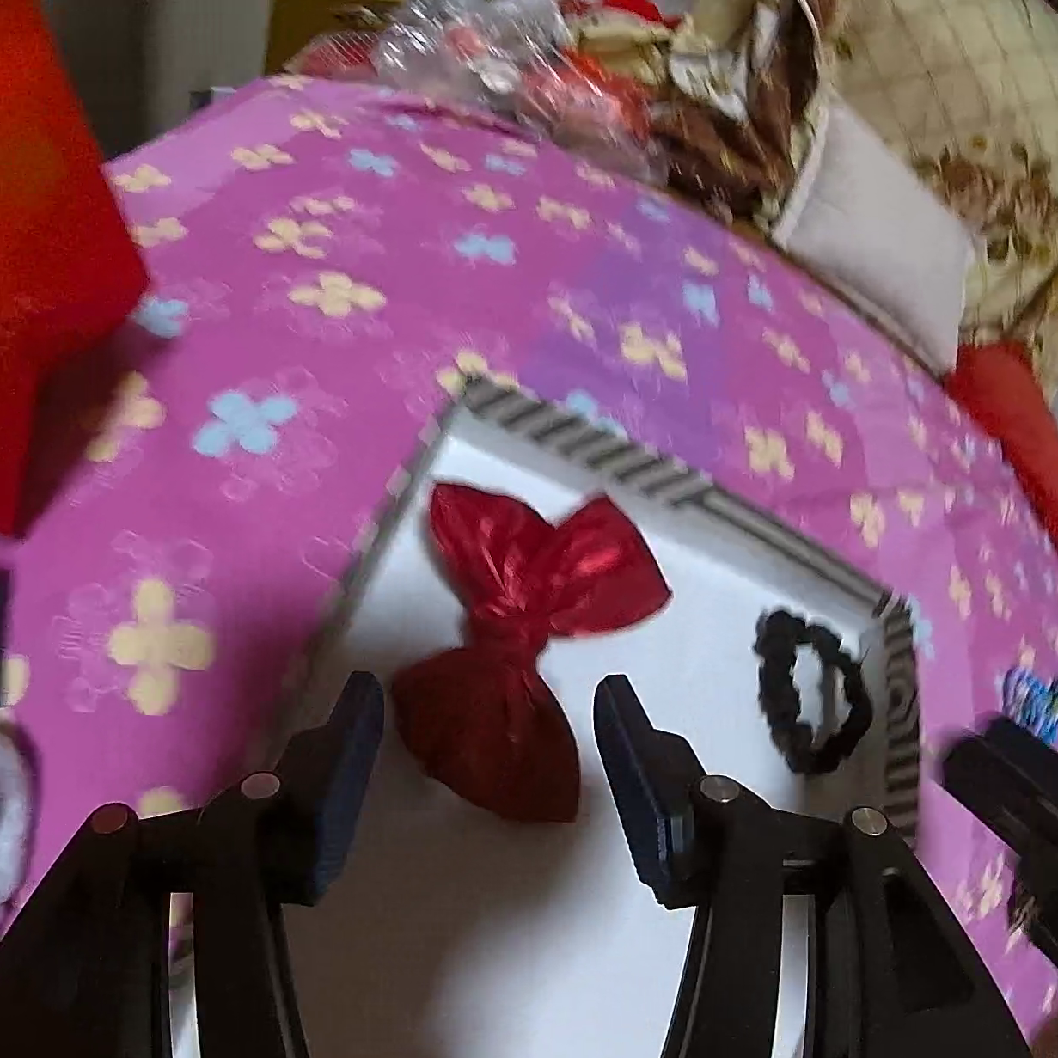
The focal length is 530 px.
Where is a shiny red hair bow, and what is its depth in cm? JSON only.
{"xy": [486, 727], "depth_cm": 14.2}
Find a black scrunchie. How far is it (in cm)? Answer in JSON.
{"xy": [782, 630], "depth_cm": 19.1}
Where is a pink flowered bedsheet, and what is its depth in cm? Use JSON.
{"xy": [347, 250], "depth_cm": 25.6}
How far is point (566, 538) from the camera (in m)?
0.16
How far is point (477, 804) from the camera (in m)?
0.14
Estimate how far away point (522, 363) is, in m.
0.24
